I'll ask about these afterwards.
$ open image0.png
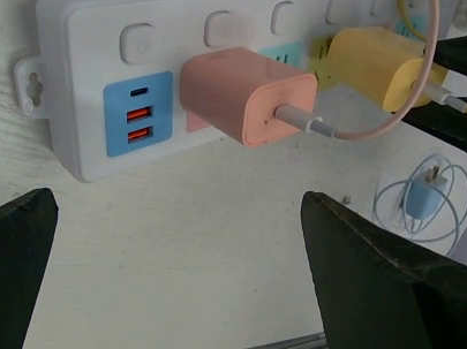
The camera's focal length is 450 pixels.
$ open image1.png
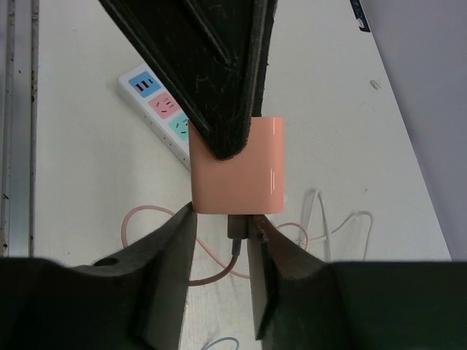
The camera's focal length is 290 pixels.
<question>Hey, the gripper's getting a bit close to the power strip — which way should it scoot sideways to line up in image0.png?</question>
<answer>left</answer>
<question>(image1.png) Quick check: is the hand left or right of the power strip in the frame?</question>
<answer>right</answer>
